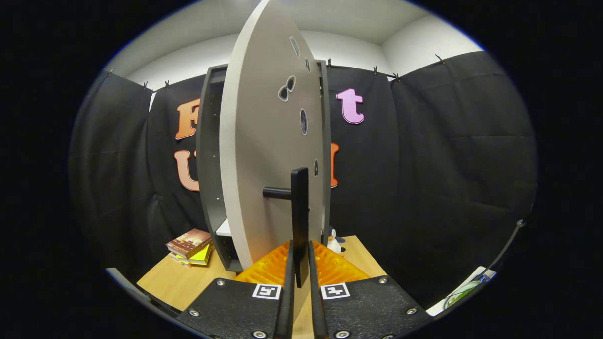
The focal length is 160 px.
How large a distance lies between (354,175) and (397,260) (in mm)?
830

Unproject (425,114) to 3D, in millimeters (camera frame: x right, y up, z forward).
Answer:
(756, 397, 720)

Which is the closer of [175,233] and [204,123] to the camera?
[204,123]

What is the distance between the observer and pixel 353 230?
915mm

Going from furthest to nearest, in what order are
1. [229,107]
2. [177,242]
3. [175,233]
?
[175,233], [177,242], [229,107]

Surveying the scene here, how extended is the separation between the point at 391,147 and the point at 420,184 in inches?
12.82

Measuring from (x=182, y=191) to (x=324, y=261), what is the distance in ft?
3.496

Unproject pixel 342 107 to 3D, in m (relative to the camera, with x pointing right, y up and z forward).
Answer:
(0.235, 0.414, 0.858)

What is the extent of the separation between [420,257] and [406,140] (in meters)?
0.891

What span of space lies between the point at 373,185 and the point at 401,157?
0.302m

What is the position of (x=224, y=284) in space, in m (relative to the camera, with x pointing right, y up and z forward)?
(-0.042, -0.071, 0.059)

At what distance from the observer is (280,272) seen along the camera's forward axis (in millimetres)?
82

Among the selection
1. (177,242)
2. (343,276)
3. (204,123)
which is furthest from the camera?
(177,242)

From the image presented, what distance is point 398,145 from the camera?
891mm

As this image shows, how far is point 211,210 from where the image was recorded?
0.427 metres

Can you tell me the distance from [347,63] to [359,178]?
3.126ft

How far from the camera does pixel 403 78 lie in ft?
2.648

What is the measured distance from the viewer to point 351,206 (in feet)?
2.971

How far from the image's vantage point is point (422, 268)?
2.046 feet

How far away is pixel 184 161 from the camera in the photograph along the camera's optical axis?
81.4 centimetres

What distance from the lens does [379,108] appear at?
34.31 inches

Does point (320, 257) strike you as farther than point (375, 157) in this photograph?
No

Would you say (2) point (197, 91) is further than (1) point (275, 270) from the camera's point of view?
Yes
